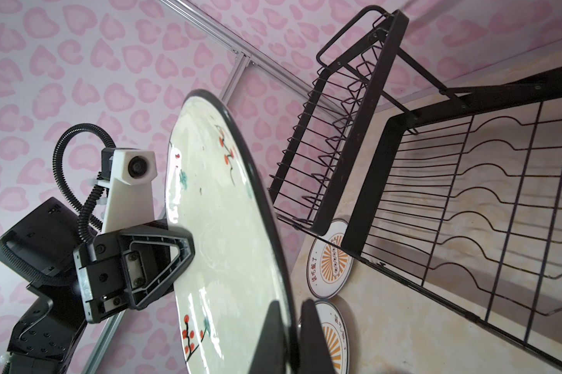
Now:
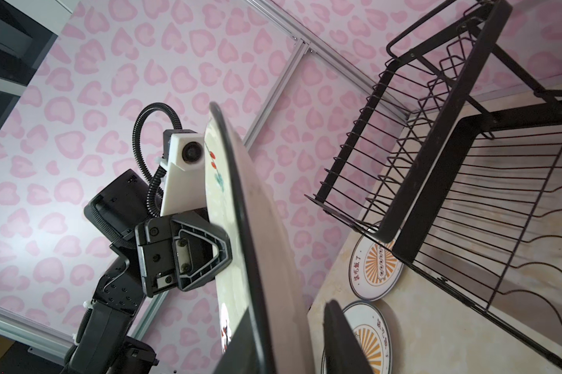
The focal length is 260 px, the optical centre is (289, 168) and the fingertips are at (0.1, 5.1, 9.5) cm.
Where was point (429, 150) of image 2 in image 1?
[351, 146]
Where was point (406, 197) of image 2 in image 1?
[335, 190]
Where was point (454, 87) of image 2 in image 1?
[368, 88]
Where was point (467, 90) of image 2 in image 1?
[380, 90]
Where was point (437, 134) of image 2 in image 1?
[357, 131]
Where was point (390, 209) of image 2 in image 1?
[322, 203]
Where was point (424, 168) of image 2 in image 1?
[348, 162]
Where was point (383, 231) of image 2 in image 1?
[317, 224]
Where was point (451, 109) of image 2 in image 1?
[367, 108]
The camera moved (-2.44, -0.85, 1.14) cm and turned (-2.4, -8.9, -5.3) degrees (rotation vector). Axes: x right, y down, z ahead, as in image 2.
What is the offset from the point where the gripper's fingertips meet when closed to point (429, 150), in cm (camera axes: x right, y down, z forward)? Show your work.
Match in image 1: (351, 146)
Lens distortion: small
Corrected for the turn = (351, 146) rotated by (2.4, 8.9, 5.3) degrees = (398, 142)
Disparity in x = 398 − 429 = -31 px
Pixels from centre = 398 − 289 = 109 px
Depth = (focal length × move right − pixels from centre × move ahead) / disparity = (260 × (-2.44) − 109 × 1.14) / (-31) = (-634.4 − 124.26) / (-31) = -758.66 / (-31) = 24.5 cm
Right of the camera = (x − centre x) × depth / focal length = (429 − 289) × 24.5 / 260 = 13.2 cm
Down from the camera = (y − centre y) × depth / focal length = (150 − 168) × 24.5 / 260 = -1.7 cm
From the fingertips = (right, down, depth) − fingertips = (13.2, -1.7, 24.5) − (0.1, 5.1, 9.5) = (13.1, -6.8, 15.0) cm
Between the fingers? no
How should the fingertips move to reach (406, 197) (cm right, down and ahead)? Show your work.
Match in image 1: (335, 190)
Lens distortion: small
Corrected for the turn = (335, 190) rotated by (2.4, 8.9, 5.3) degrees = (376, 186)
Disparity in x = 376 − 406 = -30 px
Pixels from centre = 376 − 289 = 87 px
Depth = (focal length × move right − pixels from centre × move ahead) / disparity = (260 × (-2.44) − 87 × 1.14) / (-30) = (-634.4 − 99.18) / (-30) = -733.58 / (-30) = 24.5 cm
Right of the camera ≈ 11.0 cm
Down from the camera ≈ 2.5 cm
From the fingertips = (right, down, depth) − fingertips = (11.0, 2.5, 24.5) − (0.1, 5.1, 9.5) = (10.9, -2.6, 15.0) cm
Between the fingers? no
